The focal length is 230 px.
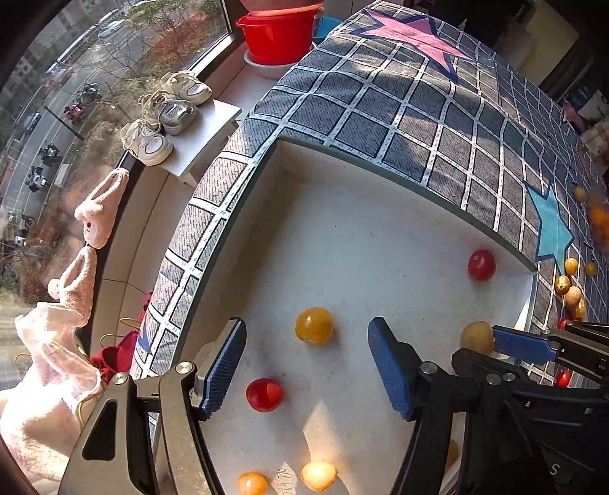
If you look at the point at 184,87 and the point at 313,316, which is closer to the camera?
the point at 313,316

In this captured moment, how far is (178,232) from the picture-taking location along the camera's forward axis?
15.4 cm

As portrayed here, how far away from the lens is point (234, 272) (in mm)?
137

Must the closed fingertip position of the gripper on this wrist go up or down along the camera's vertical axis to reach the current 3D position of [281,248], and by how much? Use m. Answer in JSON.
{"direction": "up", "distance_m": 0.042}

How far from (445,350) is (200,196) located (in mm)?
209

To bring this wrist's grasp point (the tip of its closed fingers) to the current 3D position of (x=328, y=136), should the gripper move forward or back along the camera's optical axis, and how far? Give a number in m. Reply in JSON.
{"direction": "forward", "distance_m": 0.031}

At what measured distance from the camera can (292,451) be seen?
0.399 feet

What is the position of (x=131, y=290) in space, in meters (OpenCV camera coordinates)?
(-0.651, 0.113, 0.691)

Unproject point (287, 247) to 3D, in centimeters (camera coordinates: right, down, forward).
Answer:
(-1.2, -0.8, 14.5)

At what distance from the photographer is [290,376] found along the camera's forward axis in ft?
0.431

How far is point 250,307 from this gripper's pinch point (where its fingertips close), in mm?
35

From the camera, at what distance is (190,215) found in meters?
0.153

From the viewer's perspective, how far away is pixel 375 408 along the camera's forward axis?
0.420 feet

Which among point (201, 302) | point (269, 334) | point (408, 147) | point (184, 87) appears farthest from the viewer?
point (184, 87)

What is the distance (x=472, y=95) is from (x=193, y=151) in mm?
648

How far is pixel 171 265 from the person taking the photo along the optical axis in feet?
0.481

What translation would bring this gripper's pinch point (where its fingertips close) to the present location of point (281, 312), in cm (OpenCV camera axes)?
(-1.5, -0.4, 0.7)

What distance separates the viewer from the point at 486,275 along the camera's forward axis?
0.129 meters

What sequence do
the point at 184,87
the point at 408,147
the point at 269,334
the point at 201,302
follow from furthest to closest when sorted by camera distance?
1. the point at 184,87
2. the point at 408,147
3. the point at 269,334
4. the point at 201,302

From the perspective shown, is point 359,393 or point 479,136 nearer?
point 359,393

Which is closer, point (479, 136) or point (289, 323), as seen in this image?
point (289, 323)

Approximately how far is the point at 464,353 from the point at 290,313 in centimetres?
11.3

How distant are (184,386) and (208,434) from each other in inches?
4.04

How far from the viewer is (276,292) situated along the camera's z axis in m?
0.140

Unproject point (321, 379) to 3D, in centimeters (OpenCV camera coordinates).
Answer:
(0.9, 7.4, 13.1)

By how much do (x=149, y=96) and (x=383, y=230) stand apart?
82.0cm

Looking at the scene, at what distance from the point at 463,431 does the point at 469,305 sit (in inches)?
4.11
